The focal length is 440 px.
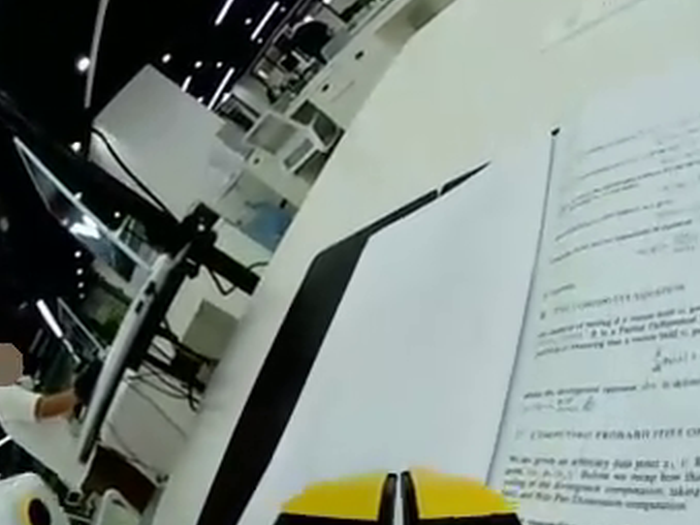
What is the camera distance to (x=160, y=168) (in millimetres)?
4120

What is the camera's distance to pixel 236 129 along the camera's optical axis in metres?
3.743

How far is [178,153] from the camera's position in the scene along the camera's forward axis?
4.208 meters

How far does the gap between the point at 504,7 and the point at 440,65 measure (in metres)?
0.128

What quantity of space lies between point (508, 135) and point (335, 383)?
0.662 feet

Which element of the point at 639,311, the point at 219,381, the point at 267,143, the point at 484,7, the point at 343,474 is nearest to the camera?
the point at 639,311

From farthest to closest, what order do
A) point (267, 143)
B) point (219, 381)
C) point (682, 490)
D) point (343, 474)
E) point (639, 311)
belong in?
point (267, 143) → point (219, 381) → point (343, 474) → point (639, 311) → point (682, 490)

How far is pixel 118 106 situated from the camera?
13.563ft

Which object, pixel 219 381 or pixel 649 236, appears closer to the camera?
pixel 649 236

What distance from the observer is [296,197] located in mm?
3597

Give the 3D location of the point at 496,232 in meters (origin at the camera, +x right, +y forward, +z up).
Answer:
(0.074, 0.213, 0.016)

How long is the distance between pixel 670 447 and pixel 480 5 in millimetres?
737

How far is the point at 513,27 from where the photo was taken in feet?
1.372

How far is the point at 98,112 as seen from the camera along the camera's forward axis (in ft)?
13.505

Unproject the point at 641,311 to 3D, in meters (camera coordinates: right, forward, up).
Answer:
(0.093, 0.117, -0.015)

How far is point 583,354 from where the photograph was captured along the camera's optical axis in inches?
5.02

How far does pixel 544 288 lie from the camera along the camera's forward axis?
162 millimetres

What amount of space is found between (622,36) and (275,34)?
5.899 meters

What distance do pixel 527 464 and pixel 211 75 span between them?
6.032m

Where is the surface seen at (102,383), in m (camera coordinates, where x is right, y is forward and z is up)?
(-0.300, 0.450, -0.139)

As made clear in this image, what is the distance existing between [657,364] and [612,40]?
9.82 inches

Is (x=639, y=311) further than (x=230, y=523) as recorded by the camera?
No

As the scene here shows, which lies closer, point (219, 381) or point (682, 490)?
point (682, 490)
